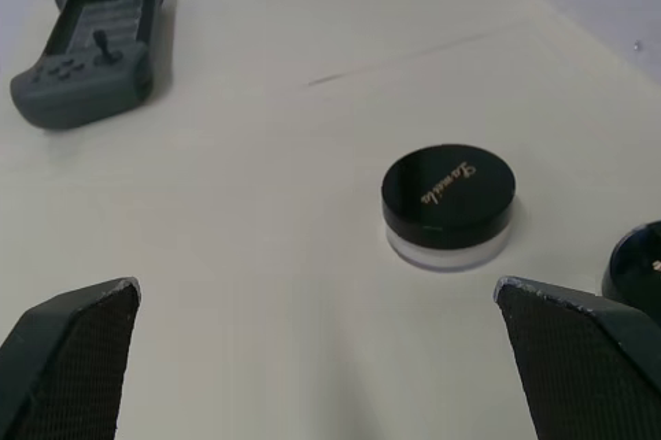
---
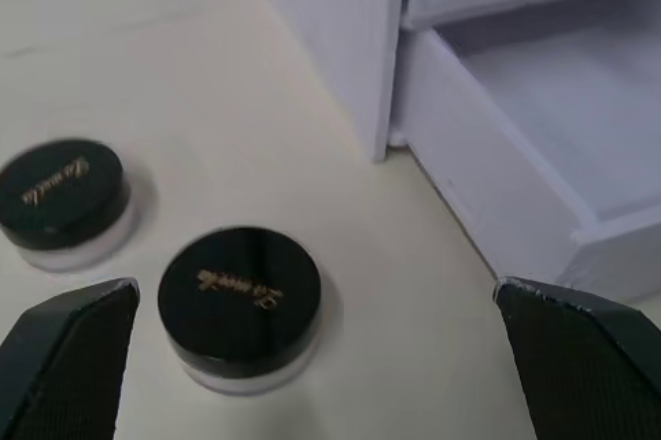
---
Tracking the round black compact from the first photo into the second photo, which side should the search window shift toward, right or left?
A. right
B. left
B
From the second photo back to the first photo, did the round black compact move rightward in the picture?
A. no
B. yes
B
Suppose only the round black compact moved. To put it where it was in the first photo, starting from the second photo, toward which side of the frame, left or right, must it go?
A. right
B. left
A
